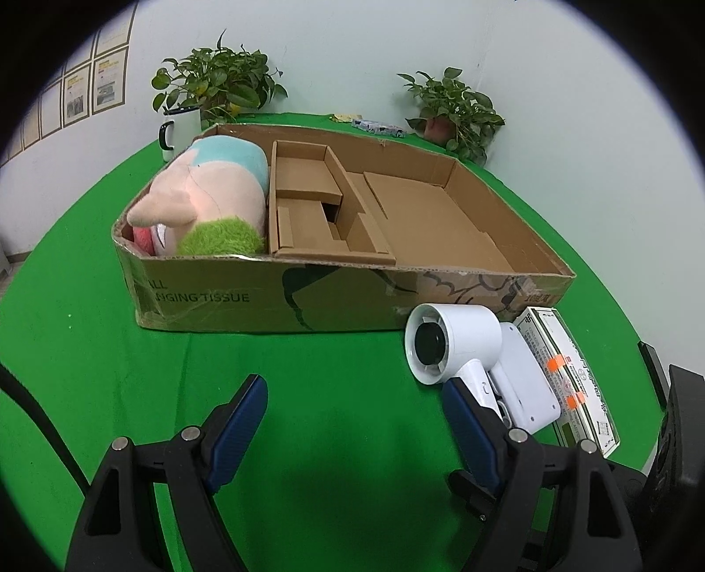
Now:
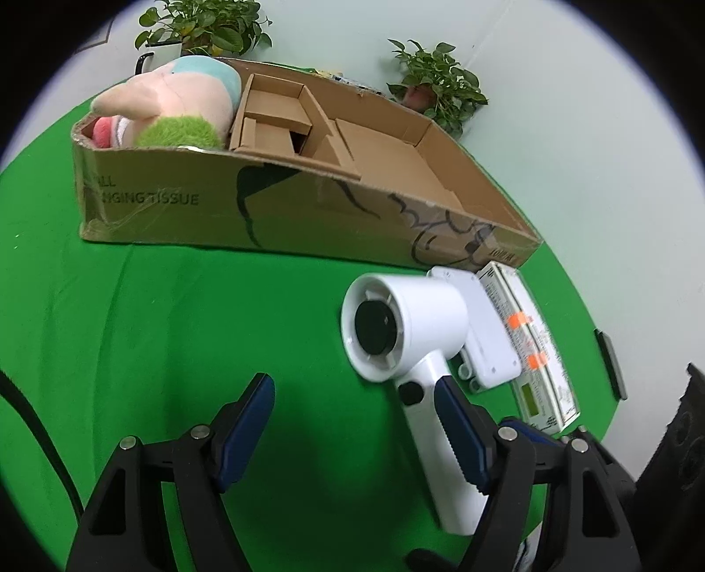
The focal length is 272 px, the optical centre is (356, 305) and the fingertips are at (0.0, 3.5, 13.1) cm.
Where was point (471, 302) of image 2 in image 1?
[509, 353]
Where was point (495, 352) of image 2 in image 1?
[533, 402]
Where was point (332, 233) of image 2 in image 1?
[375, 312]
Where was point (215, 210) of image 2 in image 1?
[265, 304]
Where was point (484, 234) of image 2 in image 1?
[518, 285]
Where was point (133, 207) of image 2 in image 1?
[187, 305]
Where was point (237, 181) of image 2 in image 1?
[283, 281]
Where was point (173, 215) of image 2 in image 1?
[227, 310]
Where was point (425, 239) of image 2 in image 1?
[463, 301]
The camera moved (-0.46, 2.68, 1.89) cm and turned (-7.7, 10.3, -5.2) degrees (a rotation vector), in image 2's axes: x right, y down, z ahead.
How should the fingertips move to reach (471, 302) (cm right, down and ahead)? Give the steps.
Same point in image 1: (509, 353)
Lens distortion: too large to triangulate
Depth by eye: about 21.2 cm
Right of the camera: about 9.6 cm
Down from the camera: about -0.3 cm
From the fingertips = (right, down, depth) - fingertips = (9.6, -0.3, 21.2) - (0.0, 3.5, 13.1) = (9.6, -3.8, 8.1) cm
Between the fingers? no
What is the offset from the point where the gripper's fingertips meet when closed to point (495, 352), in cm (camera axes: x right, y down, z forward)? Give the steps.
Same point in image 1: (533, 402)
Lens distortion: too large to triangulate
Depth by eye: about 18.9 cm
Right of the camera: about 10.8 cm
Down from the camera: about 3.6 cm
From the fingertips = (right, down, depth) - fingertips = (10.8, 3.6, 18.9) - (0.0, 3.5, 13.1) = (10.8, 0.1, 5.8) cm
Between the fingers? no
